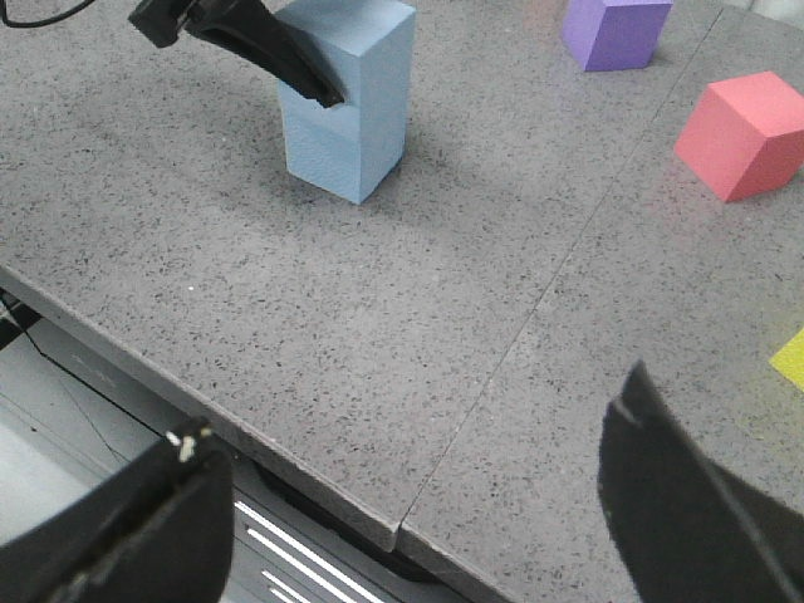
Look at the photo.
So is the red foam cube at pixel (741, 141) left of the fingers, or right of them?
right
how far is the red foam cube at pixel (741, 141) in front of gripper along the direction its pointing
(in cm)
33.5
